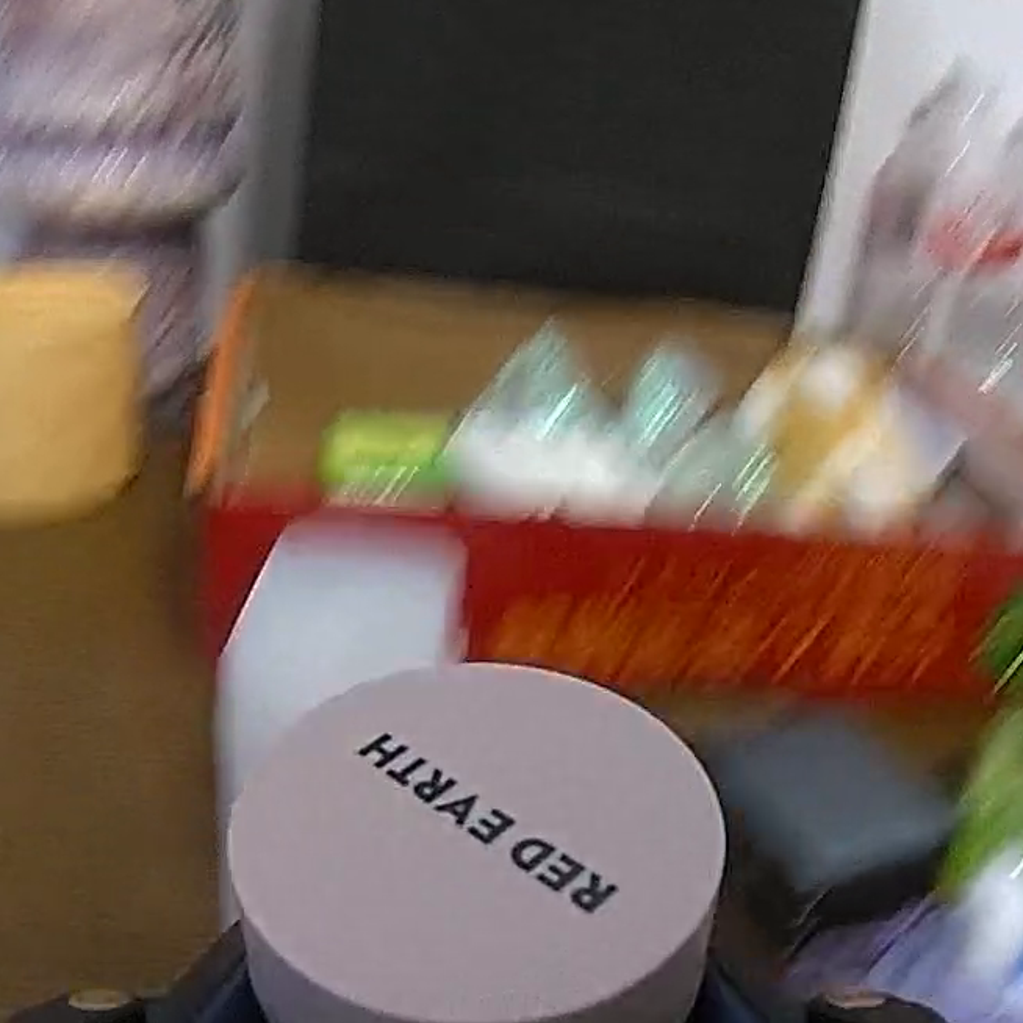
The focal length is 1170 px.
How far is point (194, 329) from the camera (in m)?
0.561
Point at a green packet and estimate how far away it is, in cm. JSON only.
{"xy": [377, 455], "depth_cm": 46.0}
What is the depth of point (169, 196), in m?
0.487
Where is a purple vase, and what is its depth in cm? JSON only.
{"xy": [116, 89], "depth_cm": 44.8}
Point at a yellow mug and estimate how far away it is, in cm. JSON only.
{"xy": [21, 357], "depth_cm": 39.3}
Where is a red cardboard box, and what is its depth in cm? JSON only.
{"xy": [620, 604], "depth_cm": 34.4}
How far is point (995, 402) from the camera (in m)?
0.702
